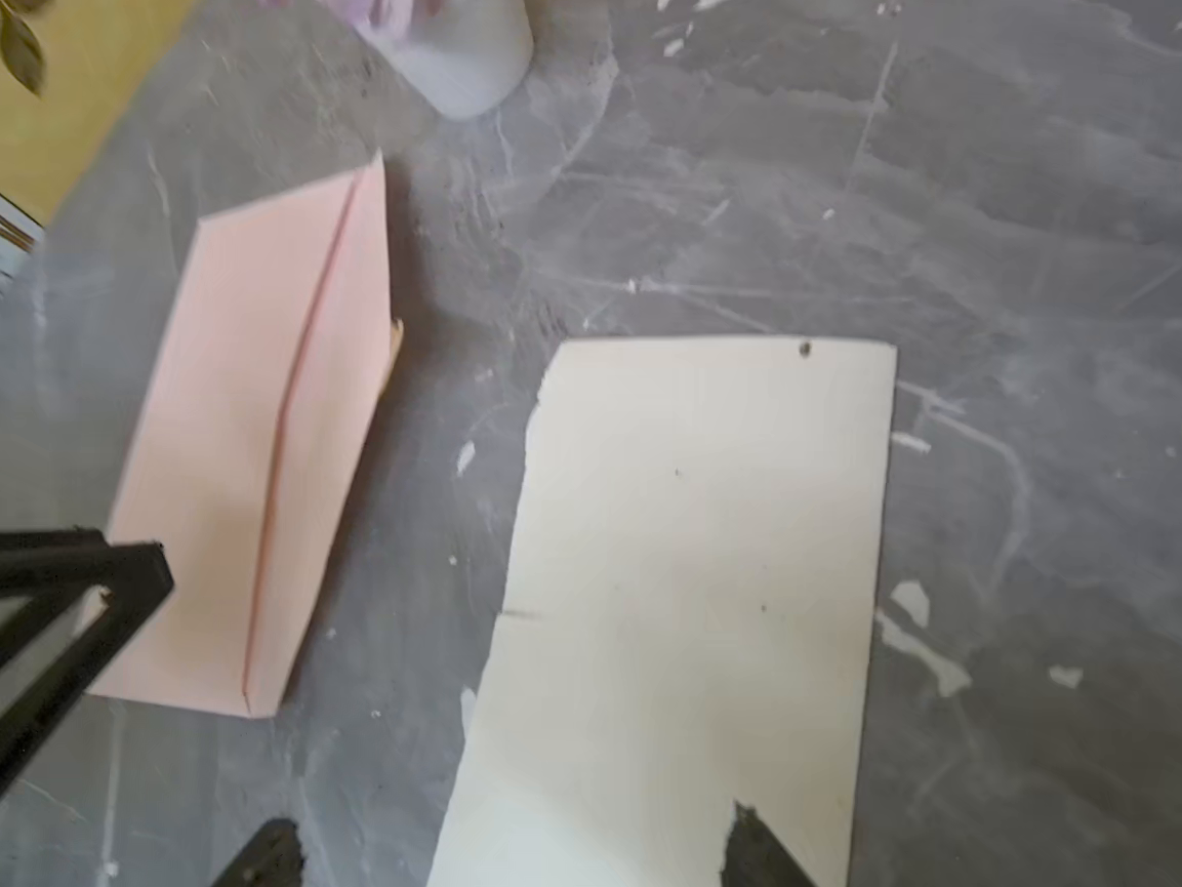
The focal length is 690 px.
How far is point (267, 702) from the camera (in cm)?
23.7
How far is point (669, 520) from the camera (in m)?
0.196
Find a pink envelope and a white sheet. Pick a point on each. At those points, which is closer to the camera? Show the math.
Pink envelope: at (281, 336), depth ≈ 30.4 cm
White sheet: at (670, 695), depth ≈ 18.0 cm
Depths: 18.0 < 30.4
Closer: white sheet
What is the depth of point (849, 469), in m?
0.179
